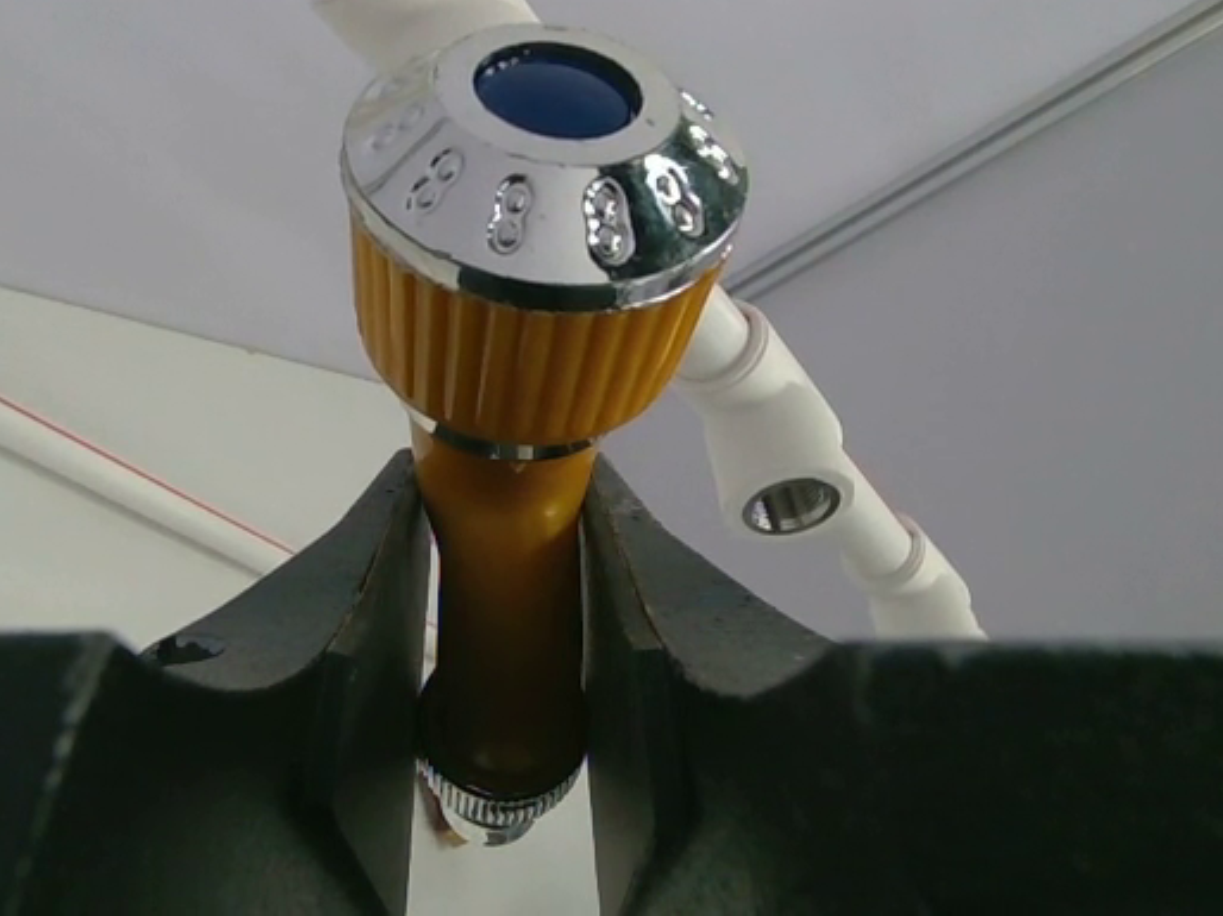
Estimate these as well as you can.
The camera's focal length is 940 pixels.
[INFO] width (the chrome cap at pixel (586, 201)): 42 millimeters
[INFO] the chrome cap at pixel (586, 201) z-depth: 88 millimeters
